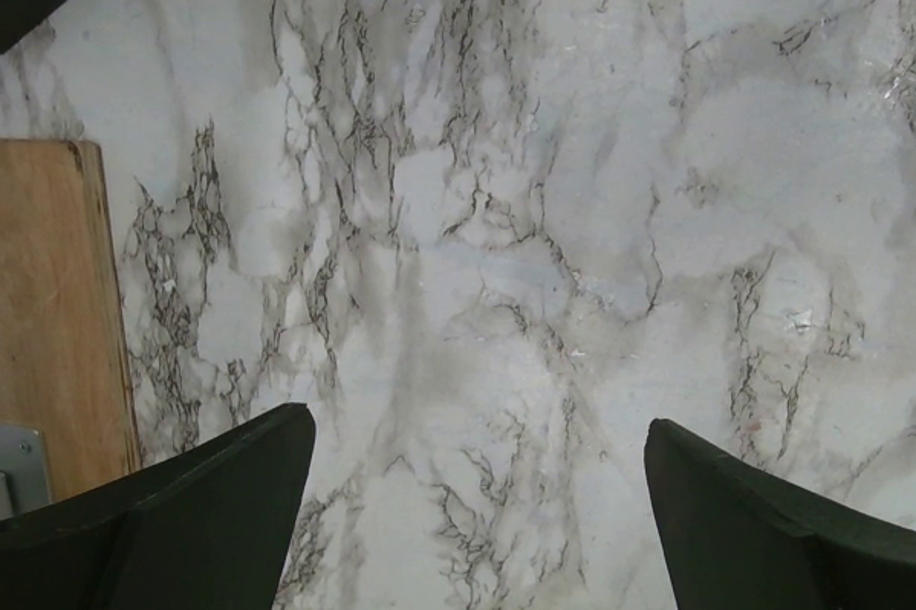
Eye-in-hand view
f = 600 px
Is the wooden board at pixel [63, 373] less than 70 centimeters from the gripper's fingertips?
Yes
